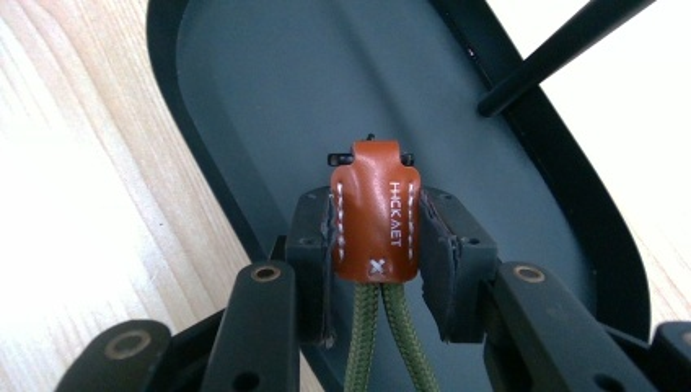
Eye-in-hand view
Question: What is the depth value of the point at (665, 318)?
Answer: Roughly 18.4cm

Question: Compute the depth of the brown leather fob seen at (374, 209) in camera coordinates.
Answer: Roughly 9.2cm

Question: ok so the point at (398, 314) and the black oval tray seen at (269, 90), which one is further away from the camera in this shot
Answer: The black oval tray seen at (269, 90)

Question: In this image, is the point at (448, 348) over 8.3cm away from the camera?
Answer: Yes

